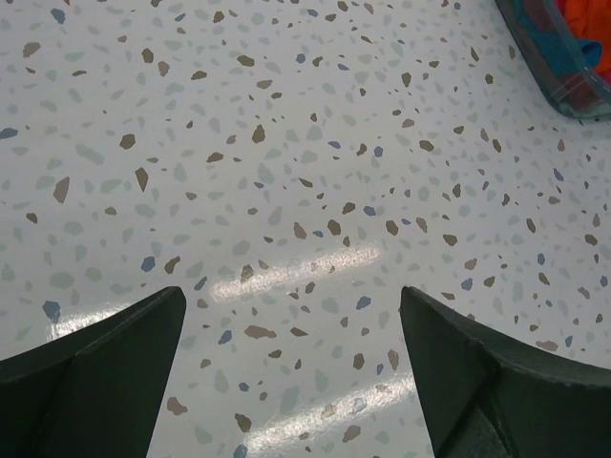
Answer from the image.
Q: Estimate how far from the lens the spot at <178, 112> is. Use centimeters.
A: 41.3 centimeters
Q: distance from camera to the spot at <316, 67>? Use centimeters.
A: 47.7 centimeters
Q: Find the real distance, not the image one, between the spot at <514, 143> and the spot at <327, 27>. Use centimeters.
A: 30.6 centimeters
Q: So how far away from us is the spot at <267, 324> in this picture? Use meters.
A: 0.371 meters
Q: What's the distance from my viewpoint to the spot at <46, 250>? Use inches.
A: 13.4 inches
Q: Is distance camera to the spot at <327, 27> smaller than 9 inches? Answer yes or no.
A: No
